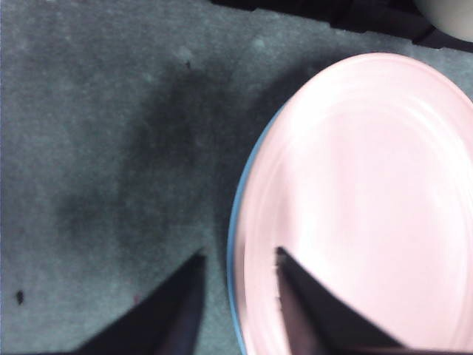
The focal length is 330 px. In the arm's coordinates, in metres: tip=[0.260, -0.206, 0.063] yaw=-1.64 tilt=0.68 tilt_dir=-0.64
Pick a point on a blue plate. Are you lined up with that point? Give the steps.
Blue plate: at (234, 222)
Going straight down, the gripper lands at: (233, 257)
Gap right in the image ≈ 0.002 m
Gap up in the image ≈ 0.013 m
Image right, in the arm's axes = (cos(yaw), sin(yaw)) = (cos(-1.64), sin(-1.64)) = (-0.069, -0.998)
Image up, in the arm's axes = (-sin(yaw), cos(yaw)) = (0.998, -0.069)
Move = gap right * image right + gap up * image up = 0.002 * (-0.069, -0.998) + 0.013 * (0.998, -0.069) = (0.013, -0.003) m
New position = tip + move = (0.260, -0.206) + (0.013, -0.003) = (0.273, -0.209) m
Distance to move = sqrt(0.013^2 + (-0.003)^2) = 0.013 m
Lined up (within 0.02 m)? 0.013 < 0.02, so yes
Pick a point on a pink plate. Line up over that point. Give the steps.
Pink plate: at (369, 200)
Going straight down, the gripper lands at: (233, 257)
Gap right in the image ≈ 0.094 m
Gap up in the image ≈ 0.030 m
Image right, in the arm's axes = (cos(yaw), sin(yaw)) = (cos(-1.64), sin(-1.64)) = (-0.069, -0.998)
Image up, in the arm's axes = (-sin(yaw), cos(yaw)) = (0.998, -0.069)
Move = gap right * image right + gap up * image up = 0.094 * (-0.069, -0.998) + 0.030 * (0.998, -0.069) = (0.023, -0.096) m
New position = tip + move = (0.260, -0.206) + (0.023, -0.096) = (0.283, -0.302) m
Distance to move = sqrt(0.023^2 + (-0.096)^2) = 0.099 m
Already lined up (within 0.02 m)? 0.099 >= 0.02, so no
